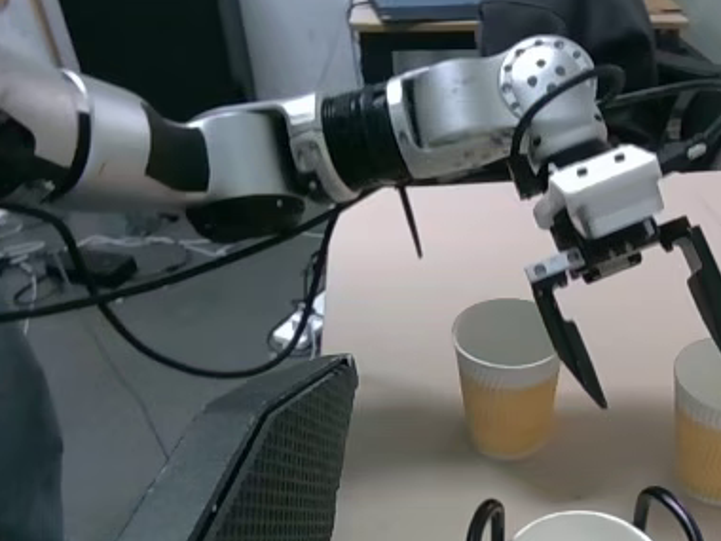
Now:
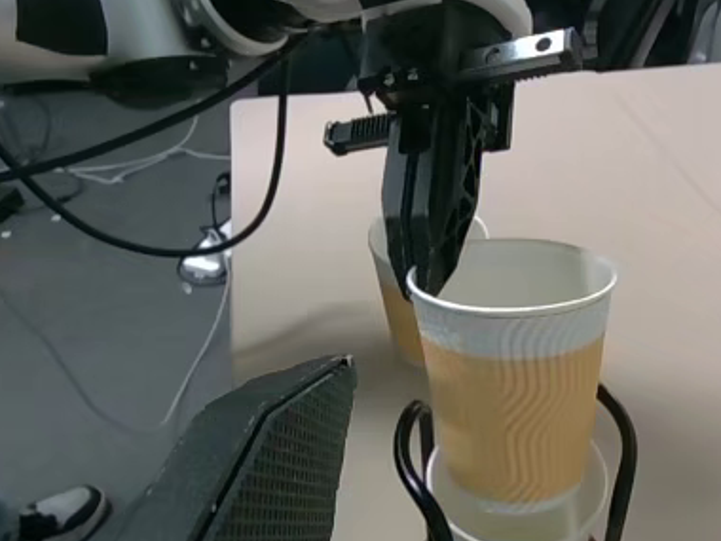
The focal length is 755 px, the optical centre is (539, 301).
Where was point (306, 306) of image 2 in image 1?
[388, 392]
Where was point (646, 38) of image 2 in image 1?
out of view
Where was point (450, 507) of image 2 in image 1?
out of view
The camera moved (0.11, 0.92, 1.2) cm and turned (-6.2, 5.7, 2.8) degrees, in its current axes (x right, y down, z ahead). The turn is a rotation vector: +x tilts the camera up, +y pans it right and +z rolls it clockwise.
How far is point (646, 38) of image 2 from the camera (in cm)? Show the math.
Match in image 1: out of view, so can't triangulate
Estimated depth ≈ 105.6 cm
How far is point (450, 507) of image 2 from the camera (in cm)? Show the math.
Match in image 1: out of view, so can't triangulate
Estimated depth ≈ 27.6 cm
